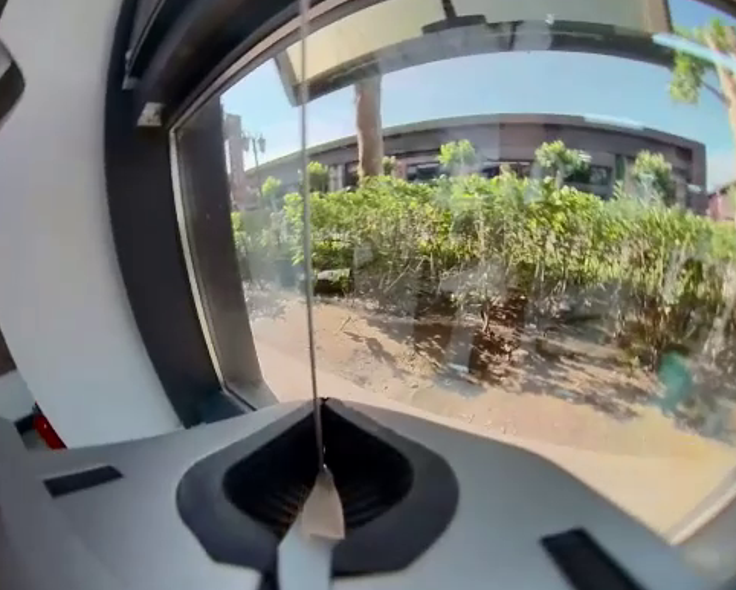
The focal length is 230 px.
What's the camera's distance to pixel (191, 407)?
A: 1166 mm
B: 586 mm
C: 827 mm
D: 416 mm
-> D
In terms of depth, which comes first from the camera: pixel (358, 69) or pixel (139, 184)?
A: pixel (358, 69)
B: pixel (139, 184)
-> B
What's nearer the camera in this picture, pixel (168, 188) or pixel (193, 382)?
A: pixel (168, 188)
B: pixel (193, 382)
-> A
What distance is pixel (144, 427) from the camera at?
A: 588 mm
B: 118 mm
C: 201 mm
D: 344 mm
-> D
What depth does the camera see pixel (200, 285) at?
A: 384 mm
B: 720 mm
-> A
